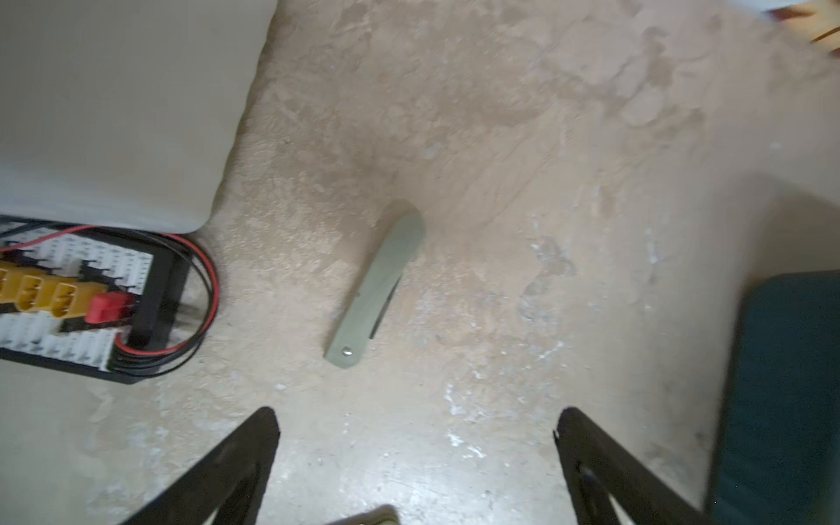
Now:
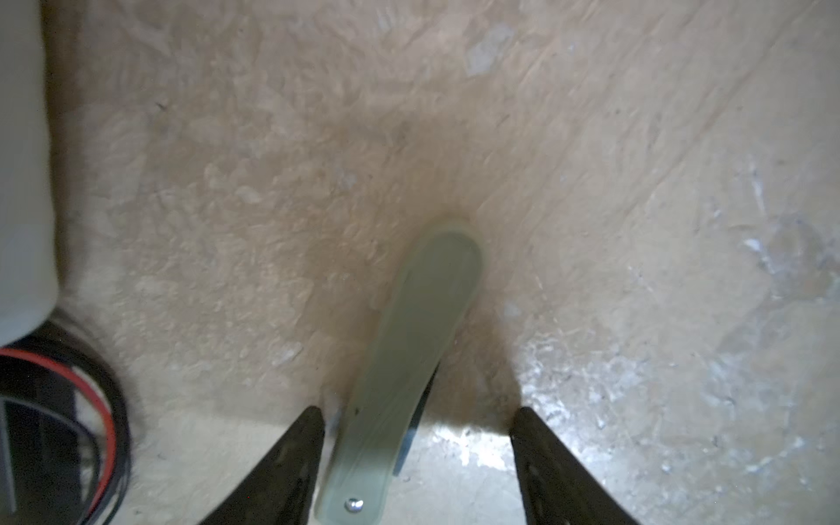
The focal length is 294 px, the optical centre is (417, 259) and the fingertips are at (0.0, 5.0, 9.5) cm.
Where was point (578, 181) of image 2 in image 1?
[466, 208]
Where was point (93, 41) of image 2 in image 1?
[260, 109]
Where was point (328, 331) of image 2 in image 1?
[345, 260]
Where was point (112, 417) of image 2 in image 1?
[210, 292]
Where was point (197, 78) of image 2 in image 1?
[306, 134]
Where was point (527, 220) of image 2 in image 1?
[445, 221]
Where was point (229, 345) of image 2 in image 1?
[290, 260]
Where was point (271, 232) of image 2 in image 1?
[326, 207]
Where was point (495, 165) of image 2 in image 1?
[433, 195]
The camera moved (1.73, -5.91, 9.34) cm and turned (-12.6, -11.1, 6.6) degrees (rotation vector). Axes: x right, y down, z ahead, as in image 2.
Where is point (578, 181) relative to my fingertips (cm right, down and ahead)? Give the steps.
In image 1: (466, 208)
Lens distortion: small
With the camera's turn undone = (466, 208) rotated by (12.6, 11.1, -6.6) degrees = (522, 123)
Disparity in y = 123 - 181 = -58 px
Pixels from centre = 123 - 259 = -136 px
Depth = (focal length * move down - pixels from centre * move ahead) / disparity = (294 * (-5.91) - (-136) * 9.34) / (-58) = (-1737.54 - (-1270.24)) / (-58) = -467.3 / (-58) = 8.1 cm
Right of the camera ≈ 4.4 cm
Down from the camera ≈ -2.0 cm
Offset = (right, down, depth) - fingertips = (4.4, -2.0, 8.1) - (0.0, 5.0, 9.5) = (4.4, -7.0, -1.4) cm
Between the fingers? no
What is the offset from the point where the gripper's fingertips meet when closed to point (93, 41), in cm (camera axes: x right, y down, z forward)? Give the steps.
In image 1: (260, 109)
Lens distortion: small
With the camera's turn undone = (260, 109) rotated by (12.6, 11.1, -6.6) degrees = (291, 53)
Disparity in x = 291 - 93 = 198 px
Pixels from centre = 291 - 417 = -126 px
Depth = (focal length * move right - pixels from centre * move ahead) / disparity = (294 * 1.73 - (-126) * 9.34) / 198 = (508.62 - (-1176.84)) / 198 = 1685.46 / 198 = 8.5 cm
Right of the camera ≈ -9.5 cm
Down from the camera ≈ -5.9 cm
Offset = (right, down, depth) - fingertips = (-9.5, -5.9, 8.5) - (0.0, 5.0, 9.5) = (-9.5, -10.9, -1.0) cm
Between the fingers? no
